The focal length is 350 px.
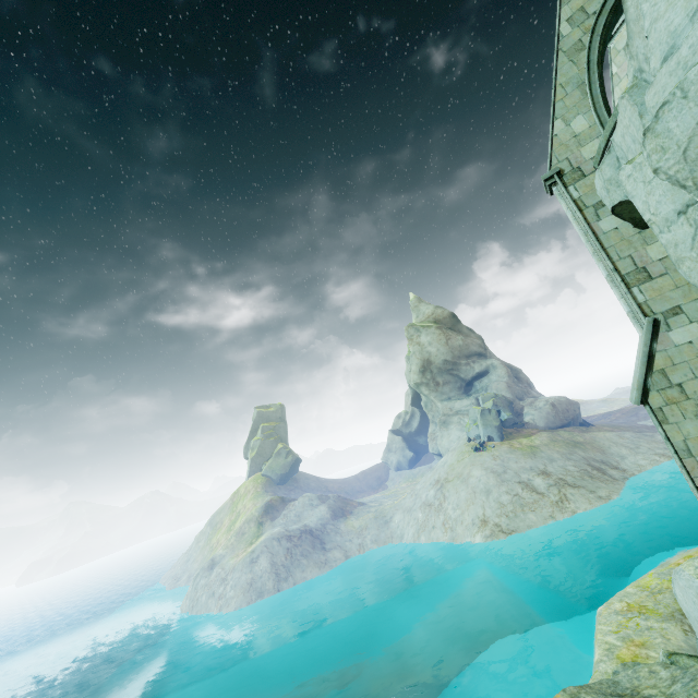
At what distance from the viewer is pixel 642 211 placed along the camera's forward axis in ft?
17.5

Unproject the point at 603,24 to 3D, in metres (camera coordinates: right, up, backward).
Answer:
(6.88, 8.77, -9.43)

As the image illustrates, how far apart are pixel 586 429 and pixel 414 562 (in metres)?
25.8

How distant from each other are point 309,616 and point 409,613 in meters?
9.61

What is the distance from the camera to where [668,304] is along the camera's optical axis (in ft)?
27.6

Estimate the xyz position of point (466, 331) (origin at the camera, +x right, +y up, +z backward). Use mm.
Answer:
(19295, 2962, -57438)

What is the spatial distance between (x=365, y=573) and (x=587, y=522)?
20836 millimetres

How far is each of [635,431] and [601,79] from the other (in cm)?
4543

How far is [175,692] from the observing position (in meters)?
27.8

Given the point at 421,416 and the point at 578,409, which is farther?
the point at 421,416

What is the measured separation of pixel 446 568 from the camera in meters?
30.5

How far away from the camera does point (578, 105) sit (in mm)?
9719

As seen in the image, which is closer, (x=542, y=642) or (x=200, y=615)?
(x=542, y=642)

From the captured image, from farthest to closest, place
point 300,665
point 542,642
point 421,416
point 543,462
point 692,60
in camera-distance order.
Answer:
point 421,416
point 543,462
point 300,665
point 542,642
point 692,60

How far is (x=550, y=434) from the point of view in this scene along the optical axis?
129ft

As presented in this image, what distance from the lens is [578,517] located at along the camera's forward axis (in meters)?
28.3

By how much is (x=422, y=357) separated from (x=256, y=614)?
38426 millimetres

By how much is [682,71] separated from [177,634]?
51.4m

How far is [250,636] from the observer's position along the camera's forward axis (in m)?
30.4

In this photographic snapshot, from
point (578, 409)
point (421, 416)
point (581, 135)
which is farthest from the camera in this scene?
point (421, 416)

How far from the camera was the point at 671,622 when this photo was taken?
44.2 feet

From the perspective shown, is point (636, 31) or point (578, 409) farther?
point (578, 409)

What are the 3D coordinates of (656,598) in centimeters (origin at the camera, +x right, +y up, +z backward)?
(1325, -1076, -1506)
